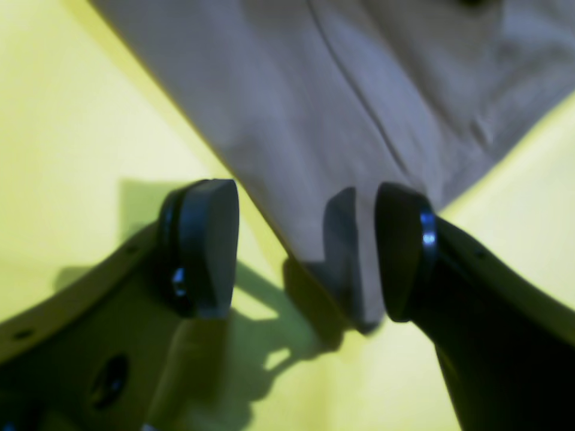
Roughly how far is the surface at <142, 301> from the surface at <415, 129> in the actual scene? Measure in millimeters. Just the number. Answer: 147
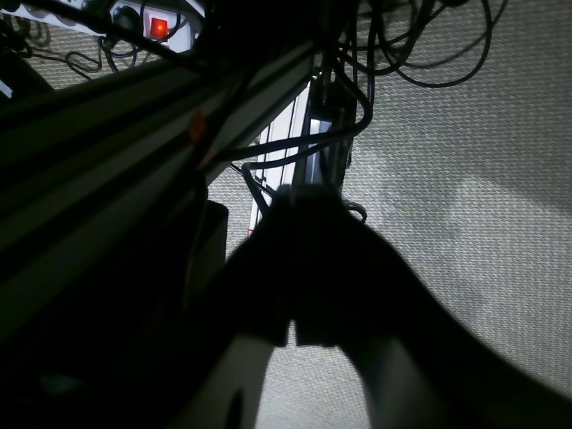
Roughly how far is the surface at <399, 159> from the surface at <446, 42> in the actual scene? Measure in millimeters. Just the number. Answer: 179
